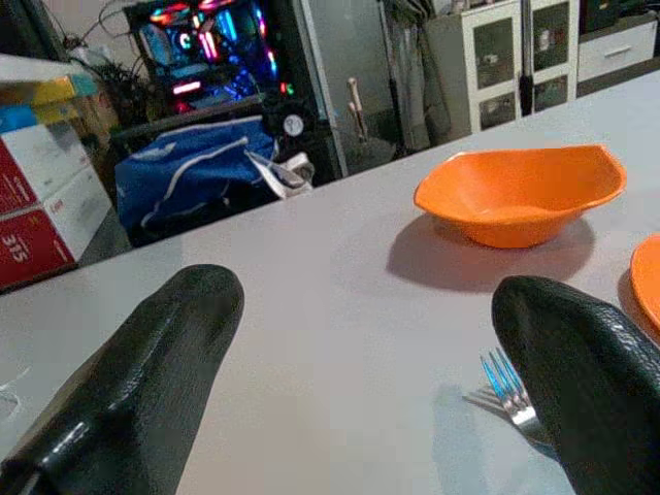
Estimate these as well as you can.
* **the spot at (185,27) distance to camera:** 108.6 cm
* **distance the spot at (629,345) to the spot at (134,204):** 77.1 cm
* **sensor-to-spot at (134,204) distance:** 72.2 cm
